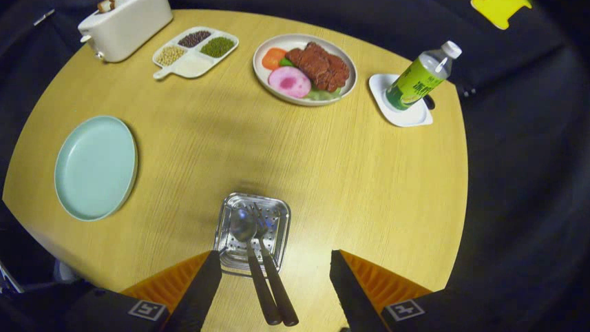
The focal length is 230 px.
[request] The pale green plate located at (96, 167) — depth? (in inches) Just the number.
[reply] 11.3
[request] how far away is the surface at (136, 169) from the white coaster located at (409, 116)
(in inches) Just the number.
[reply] 20.2
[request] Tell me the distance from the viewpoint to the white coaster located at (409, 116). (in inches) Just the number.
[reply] 16.0
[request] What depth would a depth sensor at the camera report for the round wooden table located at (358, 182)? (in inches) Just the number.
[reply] 13.9
